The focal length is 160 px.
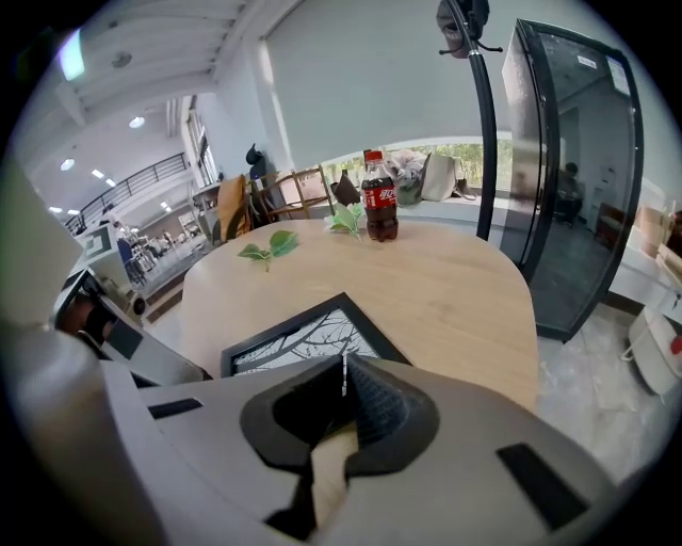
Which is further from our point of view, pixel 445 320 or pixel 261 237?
pixel 261 237

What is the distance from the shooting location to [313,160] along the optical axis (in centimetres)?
137.8

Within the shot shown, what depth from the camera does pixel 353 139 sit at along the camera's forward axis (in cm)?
104.6

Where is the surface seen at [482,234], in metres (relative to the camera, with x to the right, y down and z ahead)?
(0.521, -0.151, 0.493)

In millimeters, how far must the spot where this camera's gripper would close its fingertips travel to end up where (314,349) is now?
35

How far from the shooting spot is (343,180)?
1054 mm

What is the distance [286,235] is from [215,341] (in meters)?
0.297

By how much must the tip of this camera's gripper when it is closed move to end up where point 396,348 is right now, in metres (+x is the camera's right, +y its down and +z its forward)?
(0.050, 0.009, 0.017)

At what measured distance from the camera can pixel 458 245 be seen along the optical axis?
0.241 meters

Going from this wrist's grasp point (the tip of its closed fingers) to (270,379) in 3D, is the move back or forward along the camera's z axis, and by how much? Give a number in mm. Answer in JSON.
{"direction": "back", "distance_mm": 39}

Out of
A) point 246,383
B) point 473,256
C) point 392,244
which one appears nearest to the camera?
point 246,383

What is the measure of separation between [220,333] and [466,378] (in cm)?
27.0

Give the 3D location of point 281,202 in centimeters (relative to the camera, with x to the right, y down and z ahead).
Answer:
(-69.8, -79.8, 164.0)

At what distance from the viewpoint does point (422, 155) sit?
824 mm

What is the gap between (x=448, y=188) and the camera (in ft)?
2.449

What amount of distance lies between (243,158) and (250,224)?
146.8cm

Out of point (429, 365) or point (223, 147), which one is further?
point (223, 147)

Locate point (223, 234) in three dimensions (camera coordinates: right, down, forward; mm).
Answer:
(-1011, -331, 1139)

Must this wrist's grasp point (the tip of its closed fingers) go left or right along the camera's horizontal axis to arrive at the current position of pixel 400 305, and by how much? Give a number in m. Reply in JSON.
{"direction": "right", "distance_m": 0.066}

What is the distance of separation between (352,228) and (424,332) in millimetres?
267

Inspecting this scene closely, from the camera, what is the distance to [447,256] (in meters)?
0.223

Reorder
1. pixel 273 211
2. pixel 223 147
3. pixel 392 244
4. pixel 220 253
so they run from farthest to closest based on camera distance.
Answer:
pixel 223 147 → pixel 273 211 → pixel 220 253 → pixel 392 244

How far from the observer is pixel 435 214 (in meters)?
0.836

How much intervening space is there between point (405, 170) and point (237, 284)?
1014 millimetres

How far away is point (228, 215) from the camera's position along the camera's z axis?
3.390 ft

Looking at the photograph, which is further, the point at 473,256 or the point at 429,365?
the point at 473,256

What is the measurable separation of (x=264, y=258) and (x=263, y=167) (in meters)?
1.646
